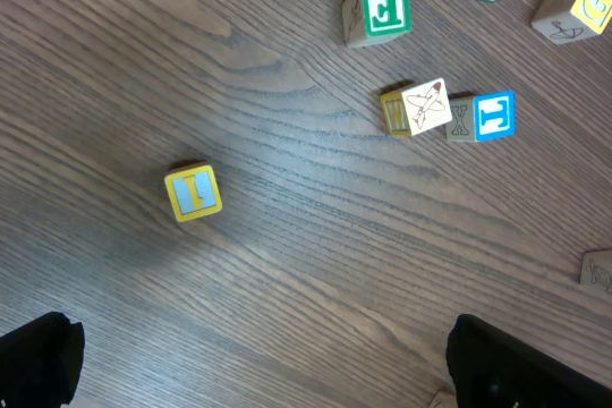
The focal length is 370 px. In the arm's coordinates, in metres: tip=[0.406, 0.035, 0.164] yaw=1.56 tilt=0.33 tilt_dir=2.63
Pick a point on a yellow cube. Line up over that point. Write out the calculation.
Yellow cube: pixel (193, 192)
Spot straight below the gripper: (212, 213)
Gap right in the image ≈ -0.013 m
Gap up in the image ≈ 0.019 m
Image right, in the arm's axes = (cos(yaw), sin(yaw)) = (cos(1.56), sin(1.56)) = (0.011, 1.000)
Image up, in the arm's axes = (-sin(yaw), cos(yaw)) = (-1.000, 0.011)
Move = gap right * image right + gap up * image up = -0.013 * (0.011, 1.000) + 0.019 * (-1.000, 0.011) = (-0.019, -0.013) m
New position = tip + move = (0.406, 0.035) + (-0.019, -0.013) = (0.387, 0.022) m
Length of the move = sqrt((-0.019)^2 + (-0.013)^2) = 0.023 m
Already lined up (within 0.02 m)? 0.023 >= 0.02, so no
